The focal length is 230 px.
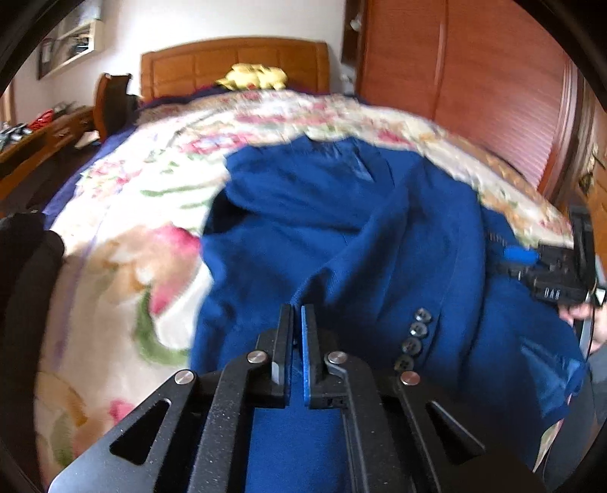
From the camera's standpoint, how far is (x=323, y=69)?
139.1 cm

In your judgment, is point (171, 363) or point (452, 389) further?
point (171, 363)

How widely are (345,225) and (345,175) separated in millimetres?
136

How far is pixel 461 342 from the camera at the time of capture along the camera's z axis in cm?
12.8

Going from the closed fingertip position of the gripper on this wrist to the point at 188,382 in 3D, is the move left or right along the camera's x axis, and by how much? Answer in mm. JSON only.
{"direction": "left", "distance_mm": 34}

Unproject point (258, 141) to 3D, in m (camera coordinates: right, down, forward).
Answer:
(-0.093, -0.271, 0.507)

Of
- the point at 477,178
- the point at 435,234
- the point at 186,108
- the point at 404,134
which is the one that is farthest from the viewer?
the point at 186,108

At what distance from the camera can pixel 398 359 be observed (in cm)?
12.5

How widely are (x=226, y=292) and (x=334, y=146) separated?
1.339ft

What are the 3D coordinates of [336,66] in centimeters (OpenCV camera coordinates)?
(32.5, -157.3, 146.3)

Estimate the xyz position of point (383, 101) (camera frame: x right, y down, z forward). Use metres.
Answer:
(0.542, -0.966, 1.171)

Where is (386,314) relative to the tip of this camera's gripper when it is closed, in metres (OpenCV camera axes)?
(0.063, 0.007, 0.022)

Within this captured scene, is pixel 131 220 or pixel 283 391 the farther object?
pixel 131 220

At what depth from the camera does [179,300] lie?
7.11 inches

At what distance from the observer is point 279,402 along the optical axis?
0.203 ft

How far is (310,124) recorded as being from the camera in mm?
671

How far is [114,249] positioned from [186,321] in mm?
152

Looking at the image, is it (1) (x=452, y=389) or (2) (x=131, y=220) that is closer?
(1) (x=452, y=389)

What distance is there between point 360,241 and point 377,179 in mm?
228

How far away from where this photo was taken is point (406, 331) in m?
0.142

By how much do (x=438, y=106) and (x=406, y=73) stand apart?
0.312 meters

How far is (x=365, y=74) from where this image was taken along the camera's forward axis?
1.210 metres

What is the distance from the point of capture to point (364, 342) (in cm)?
13.6

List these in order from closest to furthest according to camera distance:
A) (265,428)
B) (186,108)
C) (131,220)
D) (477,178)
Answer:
(265,428)
(131,220)
(477,178)
(186,108)

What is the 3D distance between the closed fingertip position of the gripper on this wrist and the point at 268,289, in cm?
5.5

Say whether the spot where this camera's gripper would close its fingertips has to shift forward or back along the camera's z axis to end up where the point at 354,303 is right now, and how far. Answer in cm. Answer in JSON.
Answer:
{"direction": "forward", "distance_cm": 2.4}

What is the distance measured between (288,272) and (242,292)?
0.143 feet
